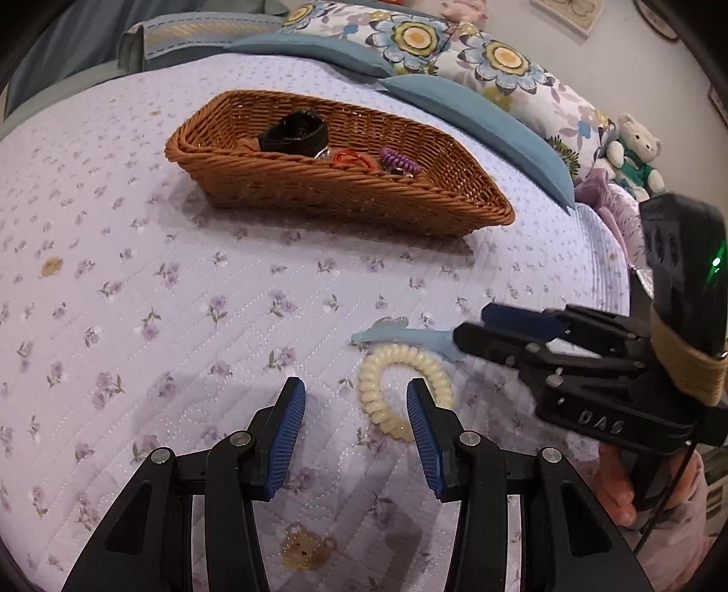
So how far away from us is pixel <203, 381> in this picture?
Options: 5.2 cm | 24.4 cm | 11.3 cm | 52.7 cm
11.3 cm
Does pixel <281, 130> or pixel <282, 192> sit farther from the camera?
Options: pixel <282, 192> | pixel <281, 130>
pixel <281, 130>
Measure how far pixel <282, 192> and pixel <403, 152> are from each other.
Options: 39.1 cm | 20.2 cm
20.2 cm
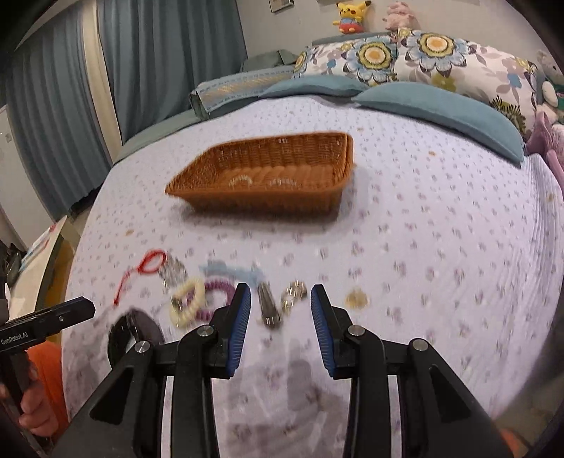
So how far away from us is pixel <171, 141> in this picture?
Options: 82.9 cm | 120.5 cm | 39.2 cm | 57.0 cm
82.9 cm
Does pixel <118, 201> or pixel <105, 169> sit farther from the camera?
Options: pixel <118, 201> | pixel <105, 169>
pixel <105, 169>
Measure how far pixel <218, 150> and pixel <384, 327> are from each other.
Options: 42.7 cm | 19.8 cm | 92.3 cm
42.7 cm
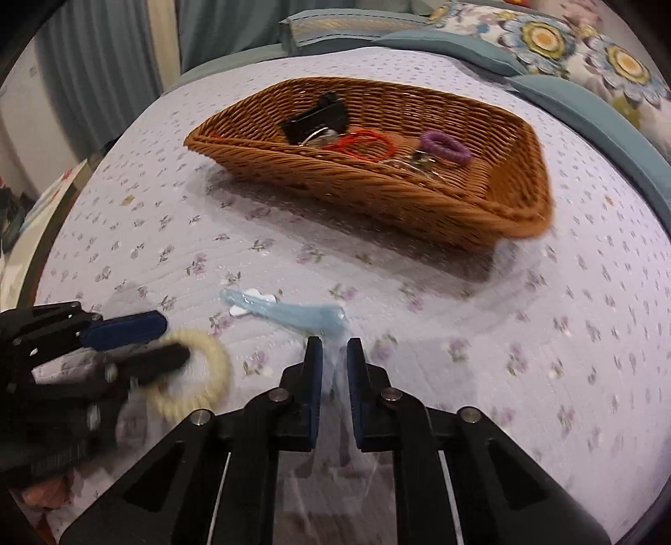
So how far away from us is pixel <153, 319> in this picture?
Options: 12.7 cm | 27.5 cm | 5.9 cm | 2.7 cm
12.7 cm
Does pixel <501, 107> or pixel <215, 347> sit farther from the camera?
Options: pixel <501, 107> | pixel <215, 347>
pixel <501, 107>
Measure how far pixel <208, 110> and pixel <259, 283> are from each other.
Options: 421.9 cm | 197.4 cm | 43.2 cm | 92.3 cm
43.2 cm
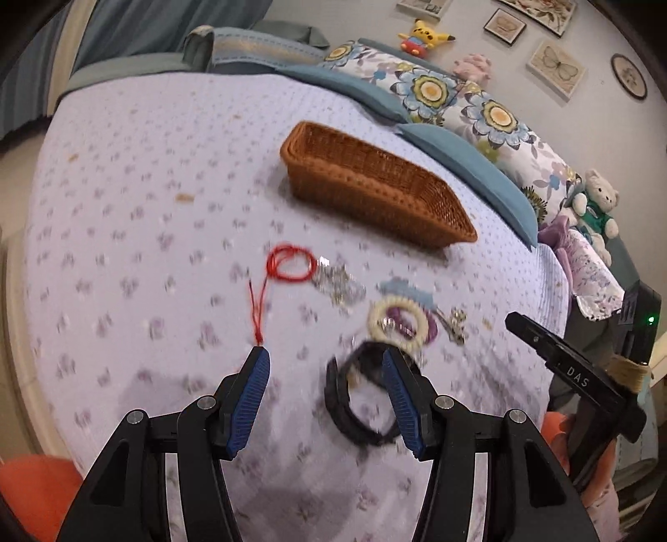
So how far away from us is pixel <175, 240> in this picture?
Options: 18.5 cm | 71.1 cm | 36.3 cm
18.5 cm
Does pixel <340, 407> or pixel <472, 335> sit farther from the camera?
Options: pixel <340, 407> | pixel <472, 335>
pixel <472, 335>
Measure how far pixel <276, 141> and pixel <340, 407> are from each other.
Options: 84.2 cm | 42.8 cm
42.8 cm
